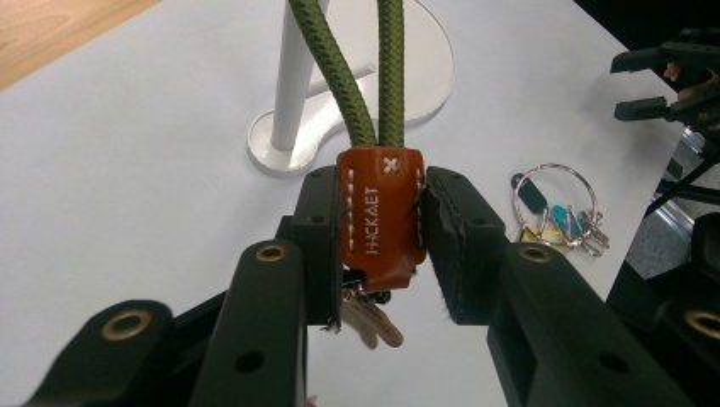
Tell me which of the point at (680, 317) and the point at (371, 289) sits nearer to the lens. The point at (680, 317)
Let me know the depth of the point at (138, 122). 29.1 centimeters
Could you estimate how far the keychain at (381, 219) is from the camera? 10.2 centimeters
I'm trying to tell which is farther from the camera, the point at (659, 50) or the point at (165, 207). The point at (659, 50)
